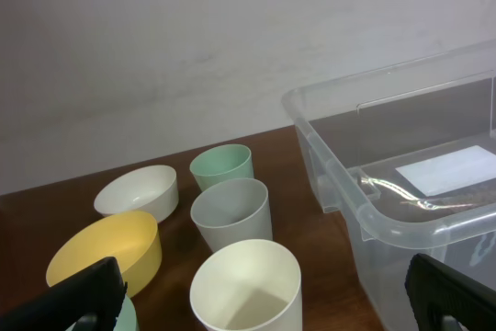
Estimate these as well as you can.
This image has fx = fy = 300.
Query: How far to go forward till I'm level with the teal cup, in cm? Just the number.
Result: 28.9
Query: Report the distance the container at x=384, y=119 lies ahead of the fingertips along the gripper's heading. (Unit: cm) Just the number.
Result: 32.0
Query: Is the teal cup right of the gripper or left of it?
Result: left
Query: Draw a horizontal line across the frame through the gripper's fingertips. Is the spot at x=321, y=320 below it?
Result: yes
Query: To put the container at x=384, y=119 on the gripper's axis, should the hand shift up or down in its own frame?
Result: down
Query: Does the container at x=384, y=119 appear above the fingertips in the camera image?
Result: yes
